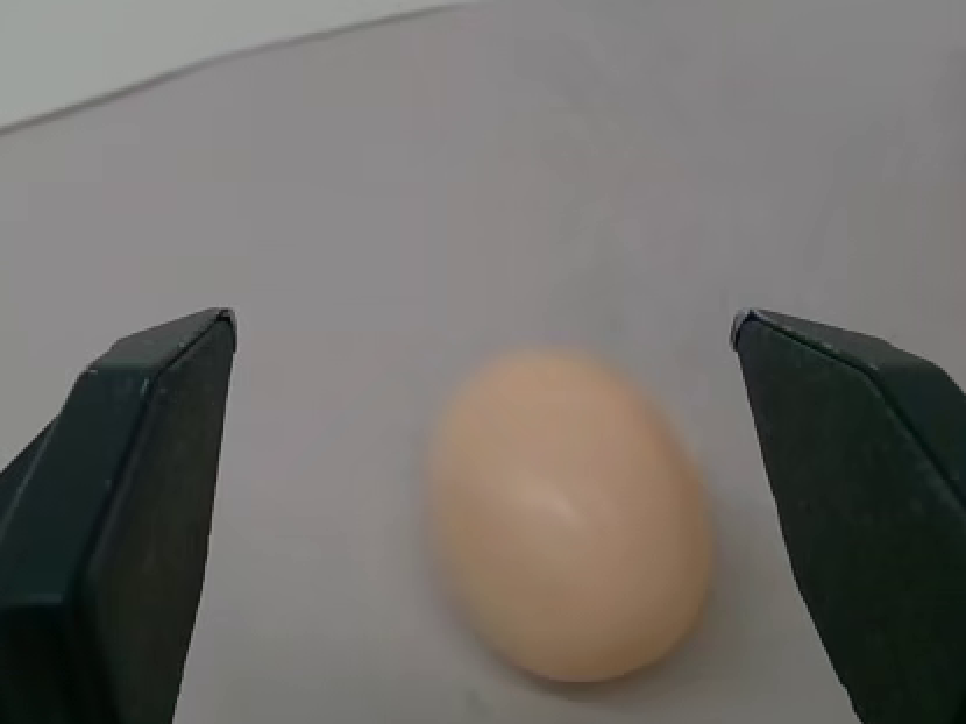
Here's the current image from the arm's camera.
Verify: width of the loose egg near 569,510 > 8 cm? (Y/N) N
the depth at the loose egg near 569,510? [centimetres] approximately 12.1 cm
